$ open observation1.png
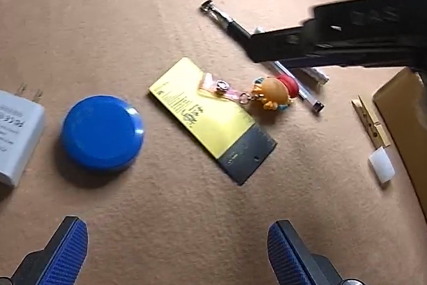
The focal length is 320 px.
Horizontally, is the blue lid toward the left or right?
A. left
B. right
A.
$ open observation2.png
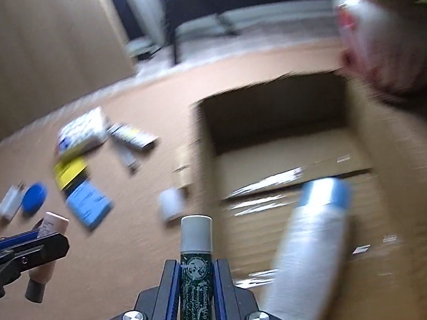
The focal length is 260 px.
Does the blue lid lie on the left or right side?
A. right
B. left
A.
